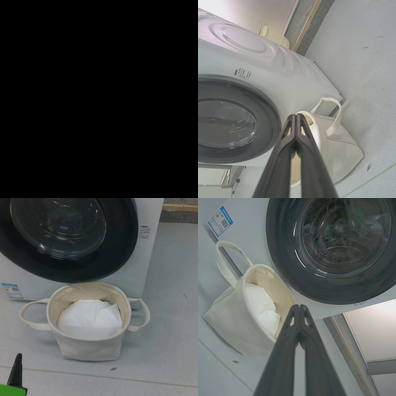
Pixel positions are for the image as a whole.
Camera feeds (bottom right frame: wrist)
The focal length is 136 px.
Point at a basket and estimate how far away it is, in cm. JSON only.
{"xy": [229, 318], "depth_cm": 40.4}
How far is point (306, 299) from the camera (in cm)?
60.5
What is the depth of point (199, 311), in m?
0.453
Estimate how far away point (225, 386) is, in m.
0.447
